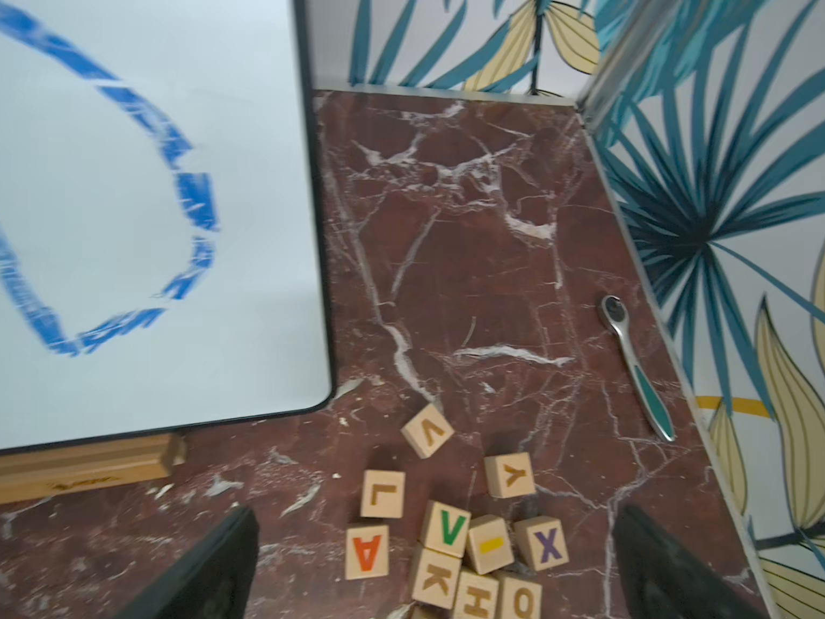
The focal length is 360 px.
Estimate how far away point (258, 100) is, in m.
0.137
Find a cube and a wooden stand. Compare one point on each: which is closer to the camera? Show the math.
Cube: pixel (487, 547), depth ~ 27.5 cm
Wooden stand: pixel (29, 475), depth ~ 21.1 cm
Comparison: 21.1 < 27.5
Closer: wooden stand
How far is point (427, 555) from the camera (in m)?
0.265
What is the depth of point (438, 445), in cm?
29.4
